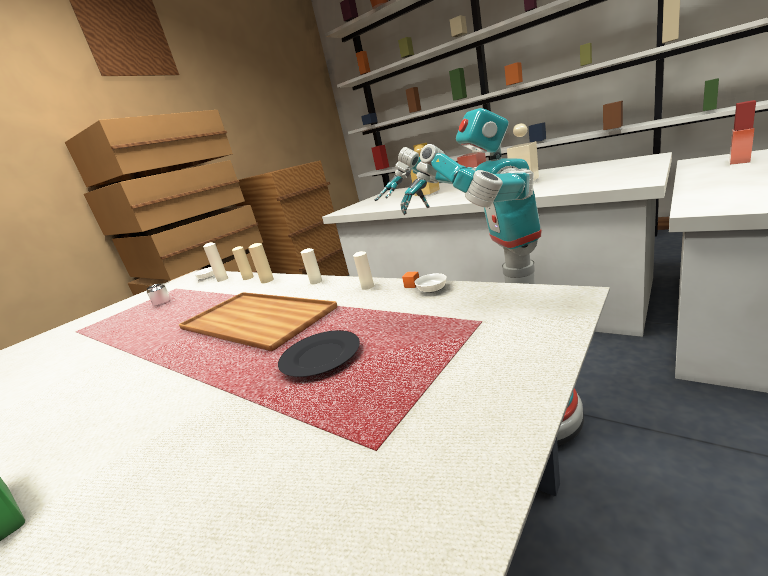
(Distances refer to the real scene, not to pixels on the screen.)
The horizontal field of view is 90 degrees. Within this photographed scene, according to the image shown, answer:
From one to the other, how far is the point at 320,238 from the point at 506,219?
284.9 cm

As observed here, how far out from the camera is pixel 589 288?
1141mm

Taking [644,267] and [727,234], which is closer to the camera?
[727,234]

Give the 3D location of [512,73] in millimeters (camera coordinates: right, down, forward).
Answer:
(1077, -1797, 3197)

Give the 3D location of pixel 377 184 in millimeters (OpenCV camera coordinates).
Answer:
(-90, -1428, 5264)

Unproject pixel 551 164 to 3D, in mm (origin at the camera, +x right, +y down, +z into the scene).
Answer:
(1716, -1265, 3909)

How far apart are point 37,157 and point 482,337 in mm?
3469

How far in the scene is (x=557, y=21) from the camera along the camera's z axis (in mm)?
3404

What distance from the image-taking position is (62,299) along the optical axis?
2932mm

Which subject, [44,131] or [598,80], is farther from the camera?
[598,80]

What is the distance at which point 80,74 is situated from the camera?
9.684ft

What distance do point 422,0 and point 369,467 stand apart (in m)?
4.292

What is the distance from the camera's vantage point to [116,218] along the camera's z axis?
9.178 feet

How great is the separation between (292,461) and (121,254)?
318.5 centimetres

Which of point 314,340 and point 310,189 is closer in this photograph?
point 314,340

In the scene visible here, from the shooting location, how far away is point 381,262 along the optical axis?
3005mm

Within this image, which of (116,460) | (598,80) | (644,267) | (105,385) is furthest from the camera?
(598,80)

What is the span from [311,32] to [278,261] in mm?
3006

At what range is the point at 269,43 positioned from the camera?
13.976 ft

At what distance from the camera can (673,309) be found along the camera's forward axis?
2.291 metres

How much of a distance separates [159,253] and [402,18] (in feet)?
11.635

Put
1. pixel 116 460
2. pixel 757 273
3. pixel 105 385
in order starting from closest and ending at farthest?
pixel 116 460, pixel 105 385, pixel 757 273

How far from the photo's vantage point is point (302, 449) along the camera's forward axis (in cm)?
77.3
